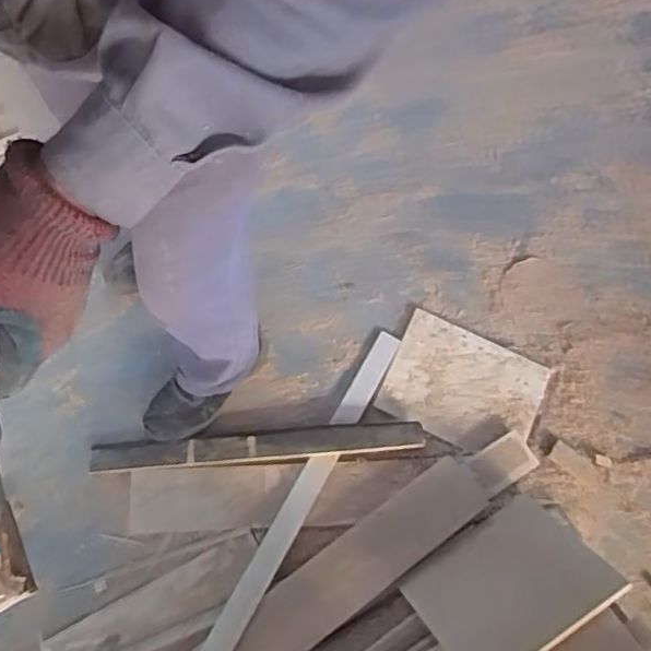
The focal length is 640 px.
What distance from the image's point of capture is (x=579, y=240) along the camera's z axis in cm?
142.9

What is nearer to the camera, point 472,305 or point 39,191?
point 39,191

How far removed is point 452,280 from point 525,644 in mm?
685

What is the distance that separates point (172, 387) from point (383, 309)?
461mm

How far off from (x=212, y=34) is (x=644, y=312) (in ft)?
4.282

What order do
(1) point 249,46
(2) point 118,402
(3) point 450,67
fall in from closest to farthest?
(1) point 249,46
(2) point 118,402
(3) point 450,67

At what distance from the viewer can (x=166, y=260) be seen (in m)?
0.710

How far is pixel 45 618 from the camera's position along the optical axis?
1.102 metres

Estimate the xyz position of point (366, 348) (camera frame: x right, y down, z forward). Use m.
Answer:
(0.081, 0.047, 1.306)

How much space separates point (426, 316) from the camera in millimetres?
1342

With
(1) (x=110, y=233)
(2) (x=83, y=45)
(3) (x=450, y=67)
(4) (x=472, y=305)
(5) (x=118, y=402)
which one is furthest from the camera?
(3) (x=450, y=67)

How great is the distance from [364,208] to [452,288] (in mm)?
262

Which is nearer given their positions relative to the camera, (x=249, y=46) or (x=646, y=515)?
(x=249, y=46)

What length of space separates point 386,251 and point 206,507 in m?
0.641

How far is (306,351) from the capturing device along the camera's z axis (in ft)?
4.262

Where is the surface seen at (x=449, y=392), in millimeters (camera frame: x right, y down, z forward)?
(243, 132, 1291)

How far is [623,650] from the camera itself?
40.36 inches

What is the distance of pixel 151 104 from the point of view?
317mm

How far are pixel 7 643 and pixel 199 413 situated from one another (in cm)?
50.1

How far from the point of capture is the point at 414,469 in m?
1.227

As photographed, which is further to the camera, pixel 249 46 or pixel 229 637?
pixel 229 637

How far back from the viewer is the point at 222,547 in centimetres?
115.9

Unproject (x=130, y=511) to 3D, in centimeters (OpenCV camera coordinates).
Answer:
(-35.8, 34.1, 116.9)
